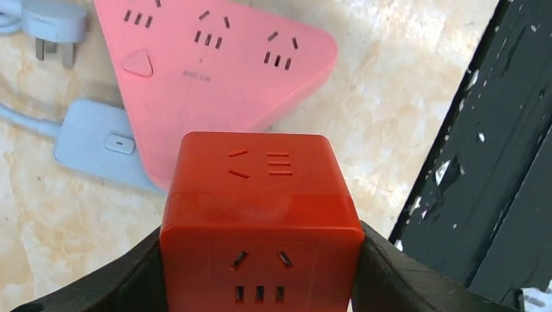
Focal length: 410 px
[request] How far does the camera sit from the spot at (264,176)?
[reply] 13.5 cm
[request] Tell me the distance between the camera and the spot at (219,63).
[reply] 23.9 cm
[request] Distance of the spot at (219,63) relative to the spot at (215,82)?
[reply] 1.2 cm
[request] Checking: how far is the spot at (215,82) from my camera right now?
[reply] 23.6 cm
[request] Is the spot at (363,251) more distant from the camera than 6 cm?
[reply] yes
[request] If I drew a straight line from the spot at (363,251) to the spot at (428,37), how long would it be?
[reply] 20.8 cm
